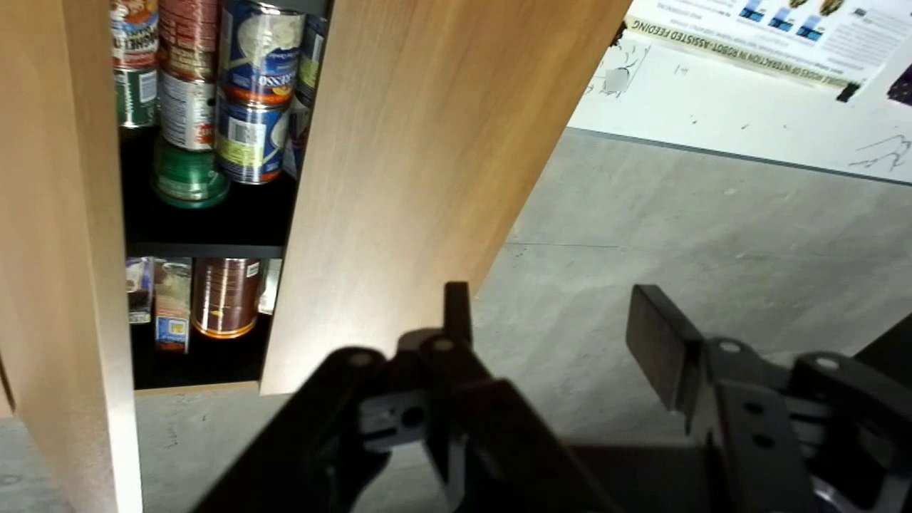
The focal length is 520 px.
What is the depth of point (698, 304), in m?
1.819
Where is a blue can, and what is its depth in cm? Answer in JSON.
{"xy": [261, 27], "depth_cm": 51.4}
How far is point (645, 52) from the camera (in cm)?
108.1
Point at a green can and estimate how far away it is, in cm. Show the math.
Position in the image: (188, 182)
Opposite edges: (180, 207), (196, 151)
Size in pixels = sqrt((196 - 180)^2 + (207 - 151)^2) = 58 px
True size: about 7.3 cm
Depth = focal length * true size / size in pixels = 520 * 7.3 / 58 = 65.4 cm
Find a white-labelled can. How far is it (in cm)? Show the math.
Position in the image: (185, 95)
Opposite edges: (185, 148), (187, 80)
Size in pixels = sqrt((187 - 185)^2 + (148 - 80)^2) = 68 px
True size: about 7.8 cm
Depth = focal length * true size / size in pixels = 520 * 7.8 / 68 = 59.6 cm
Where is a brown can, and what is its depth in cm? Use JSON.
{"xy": [226, 276], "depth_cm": 70.6}
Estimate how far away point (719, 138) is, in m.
1.324
